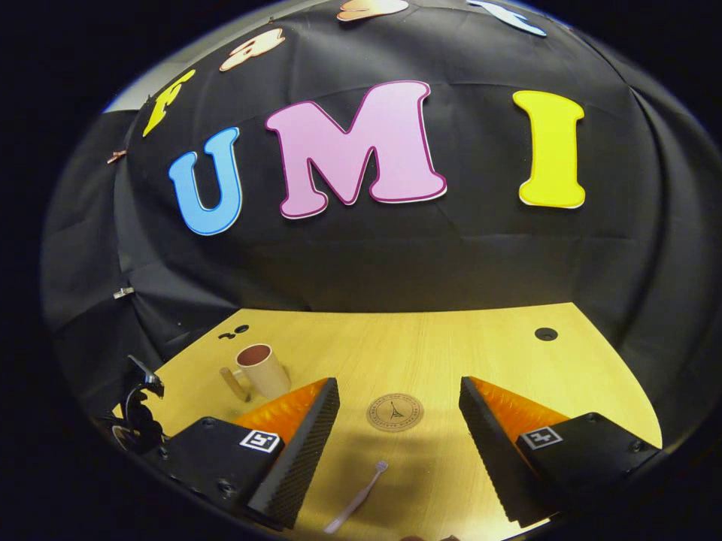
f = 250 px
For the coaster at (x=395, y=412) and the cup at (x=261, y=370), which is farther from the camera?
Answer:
cup
